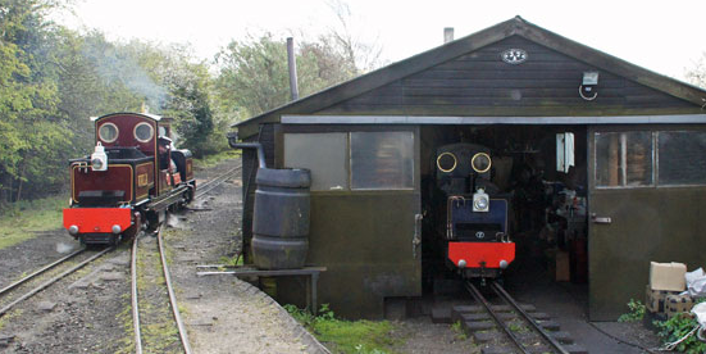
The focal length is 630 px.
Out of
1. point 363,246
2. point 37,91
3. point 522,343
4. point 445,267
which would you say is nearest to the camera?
point 522,343

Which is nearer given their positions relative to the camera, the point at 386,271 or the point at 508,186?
the point at 386,271

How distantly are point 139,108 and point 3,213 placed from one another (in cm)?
993

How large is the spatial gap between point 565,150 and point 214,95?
2692cm

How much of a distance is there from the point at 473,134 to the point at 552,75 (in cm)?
347

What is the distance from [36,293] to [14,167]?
1156cm

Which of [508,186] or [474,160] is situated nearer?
[474,160]

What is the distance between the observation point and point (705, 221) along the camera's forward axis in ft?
30.0

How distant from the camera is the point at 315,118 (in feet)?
29.5

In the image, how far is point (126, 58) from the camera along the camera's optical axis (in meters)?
29.5

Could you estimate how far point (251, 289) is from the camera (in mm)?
9062

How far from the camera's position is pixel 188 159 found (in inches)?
774

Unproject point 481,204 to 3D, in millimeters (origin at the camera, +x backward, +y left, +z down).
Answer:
(-9543, -1947, 418)

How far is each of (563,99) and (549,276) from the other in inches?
153

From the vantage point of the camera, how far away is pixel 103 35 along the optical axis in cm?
2998

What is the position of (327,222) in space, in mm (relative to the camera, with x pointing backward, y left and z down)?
(-9202, 372, 661)

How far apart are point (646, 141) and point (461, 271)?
331 cm

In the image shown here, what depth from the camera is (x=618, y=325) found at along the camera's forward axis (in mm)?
9001

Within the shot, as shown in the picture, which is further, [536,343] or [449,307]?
[449,307]

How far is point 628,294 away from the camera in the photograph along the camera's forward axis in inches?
361

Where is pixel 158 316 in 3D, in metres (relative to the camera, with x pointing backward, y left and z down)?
(-7.73, 2.36, 1.68)

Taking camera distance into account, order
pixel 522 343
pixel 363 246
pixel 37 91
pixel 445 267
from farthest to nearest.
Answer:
pixel 37 91 → pixel 445 267 → pixel 363 246 → pixel 522 343

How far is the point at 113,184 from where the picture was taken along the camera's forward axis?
42.6ft
